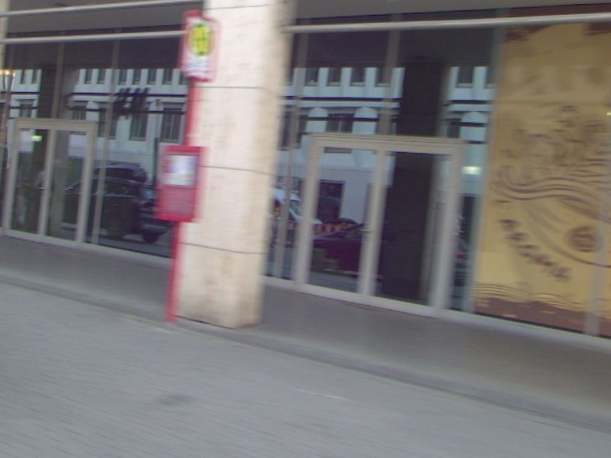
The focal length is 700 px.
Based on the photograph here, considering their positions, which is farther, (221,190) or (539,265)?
(539,265)

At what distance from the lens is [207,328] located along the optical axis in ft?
24.8

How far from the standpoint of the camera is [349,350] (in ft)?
23.8

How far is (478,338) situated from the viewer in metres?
9.15

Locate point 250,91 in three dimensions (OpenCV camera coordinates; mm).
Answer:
(-611, -1430, 7501)

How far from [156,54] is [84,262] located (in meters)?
5.01

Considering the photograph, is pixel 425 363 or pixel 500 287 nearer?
pixel 425 363

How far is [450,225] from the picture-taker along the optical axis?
9.83m

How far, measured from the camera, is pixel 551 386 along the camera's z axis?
22.1ft

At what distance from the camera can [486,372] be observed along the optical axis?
22.8 ft

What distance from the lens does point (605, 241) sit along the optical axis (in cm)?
895

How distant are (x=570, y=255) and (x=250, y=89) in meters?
4.61

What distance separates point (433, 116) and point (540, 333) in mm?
4992

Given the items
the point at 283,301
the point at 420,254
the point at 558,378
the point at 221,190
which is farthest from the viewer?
the point at 420,254

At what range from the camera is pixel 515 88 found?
31.1 ft

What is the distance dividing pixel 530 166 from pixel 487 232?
98 cm

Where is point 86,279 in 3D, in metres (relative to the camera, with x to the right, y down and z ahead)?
(-3.21, 0.70, 9.92)

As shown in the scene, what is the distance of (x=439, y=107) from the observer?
12.9 m

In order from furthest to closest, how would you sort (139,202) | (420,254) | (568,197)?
(139,202)
(420,254)
(568,197)

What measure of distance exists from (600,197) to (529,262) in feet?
3.74

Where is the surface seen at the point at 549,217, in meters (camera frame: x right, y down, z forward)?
(3.09, -0.14, 9.26)

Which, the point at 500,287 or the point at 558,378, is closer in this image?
the point at 558,378

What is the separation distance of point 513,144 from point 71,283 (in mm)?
6234
